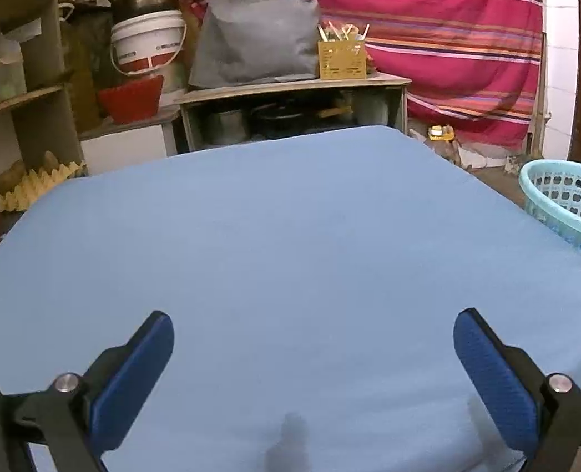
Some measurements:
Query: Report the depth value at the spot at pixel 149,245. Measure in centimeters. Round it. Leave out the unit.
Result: 36
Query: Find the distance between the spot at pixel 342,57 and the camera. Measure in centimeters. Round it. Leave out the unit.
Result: 99
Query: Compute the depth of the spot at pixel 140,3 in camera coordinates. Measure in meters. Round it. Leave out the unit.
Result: 0.95
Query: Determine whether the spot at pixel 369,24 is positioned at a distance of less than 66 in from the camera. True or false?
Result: true
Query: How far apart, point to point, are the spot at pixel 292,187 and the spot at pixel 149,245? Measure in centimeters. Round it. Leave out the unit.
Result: 20
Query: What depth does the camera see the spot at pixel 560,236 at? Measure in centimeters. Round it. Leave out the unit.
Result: 28
